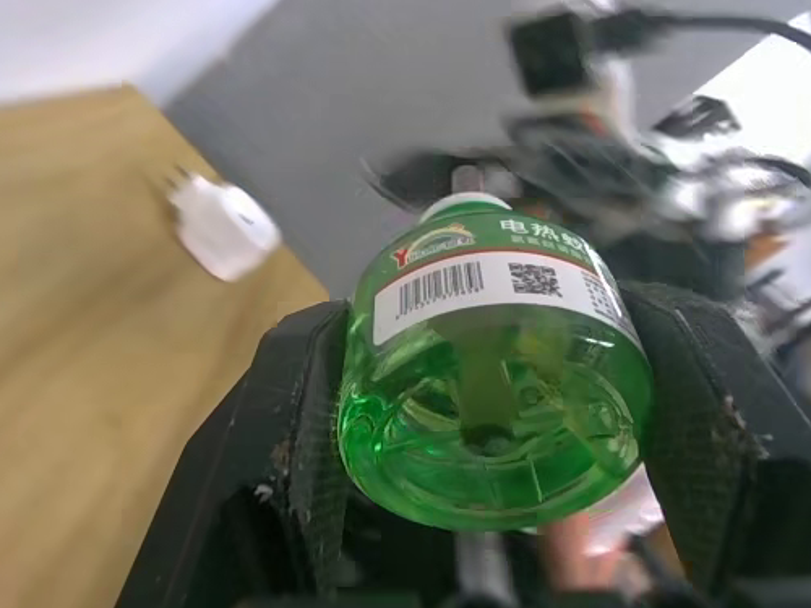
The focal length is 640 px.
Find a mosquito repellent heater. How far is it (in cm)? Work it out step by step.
Position in the image: (224, 226)
Endpoints: (177, 182), (260, 264)
Apparent span = sqrt((260 - 177)^2 + (264 - 182)^2) = 117 px
True span: about 8.6 cm
Depth = focal length * true span / apparent span = 640 * 8.6 / 117 = 47.0 cm
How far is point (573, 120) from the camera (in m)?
0.283
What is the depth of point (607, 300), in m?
0.083
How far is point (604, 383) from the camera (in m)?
0.080
